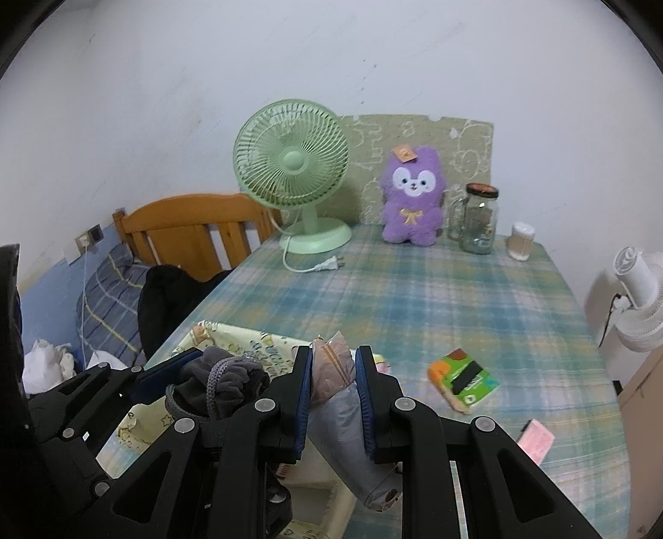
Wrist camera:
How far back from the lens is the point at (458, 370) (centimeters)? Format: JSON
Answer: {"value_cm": 25.0}
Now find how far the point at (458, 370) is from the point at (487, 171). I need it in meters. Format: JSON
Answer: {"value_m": 0.479}
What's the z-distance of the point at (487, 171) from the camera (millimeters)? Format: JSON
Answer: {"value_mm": 503}
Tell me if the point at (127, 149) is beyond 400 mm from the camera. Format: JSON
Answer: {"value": true}
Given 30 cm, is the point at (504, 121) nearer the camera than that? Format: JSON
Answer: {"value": false}
